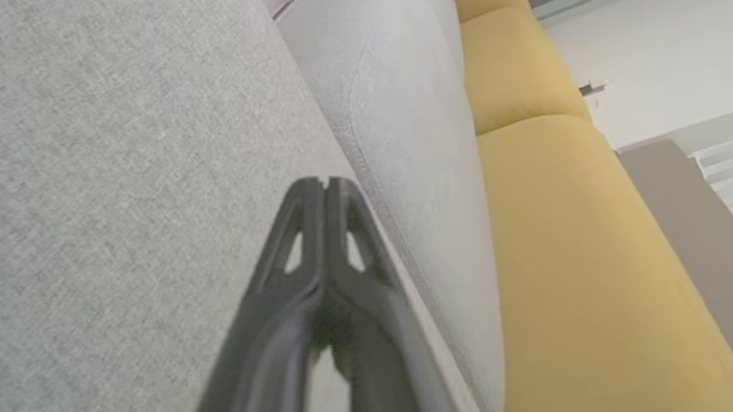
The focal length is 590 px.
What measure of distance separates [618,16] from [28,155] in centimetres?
316.1

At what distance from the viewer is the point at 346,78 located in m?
0.686

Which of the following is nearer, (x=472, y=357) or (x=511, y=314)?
(x=472, y=357)

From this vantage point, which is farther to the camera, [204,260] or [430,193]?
[430,193]

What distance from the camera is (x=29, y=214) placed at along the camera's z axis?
0.493 feet

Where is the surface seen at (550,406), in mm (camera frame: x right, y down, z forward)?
(269, 293, 915)

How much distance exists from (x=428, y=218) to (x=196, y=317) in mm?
532

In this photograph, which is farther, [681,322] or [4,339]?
[681,322]

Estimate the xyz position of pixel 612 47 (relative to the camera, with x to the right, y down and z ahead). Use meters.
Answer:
(1.086, -0.707, 2.631)

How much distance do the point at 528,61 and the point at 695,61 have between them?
0.681 meters

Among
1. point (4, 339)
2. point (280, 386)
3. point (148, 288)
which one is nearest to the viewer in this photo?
point (280, 386)

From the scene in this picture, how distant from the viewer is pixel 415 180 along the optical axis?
0.706m

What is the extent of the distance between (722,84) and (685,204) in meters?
0.648

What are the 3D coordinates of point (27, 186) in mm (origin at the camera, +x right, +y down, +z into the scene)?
(-92, -5, 151)

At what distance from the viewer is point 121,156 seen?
0.189 meters

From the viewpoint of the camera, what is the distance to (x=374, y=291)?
79 millimetres

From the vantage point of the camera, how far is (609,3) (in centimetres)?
309.0

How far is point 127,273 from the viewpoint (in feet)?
0.583

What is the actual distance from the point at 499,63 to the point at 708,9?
3.738 feet

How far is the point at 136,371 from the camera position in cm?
17.1

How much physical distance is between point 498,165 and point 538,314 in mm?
573

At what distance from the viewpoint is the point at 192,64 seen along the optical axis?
247 mm

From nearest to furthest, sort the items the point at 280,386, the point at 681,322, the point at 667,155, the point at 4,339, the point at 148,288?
the point at 280,386 → the point at 4,339 → the point at 148,288 → the point at 681,322 → the point at 667,155
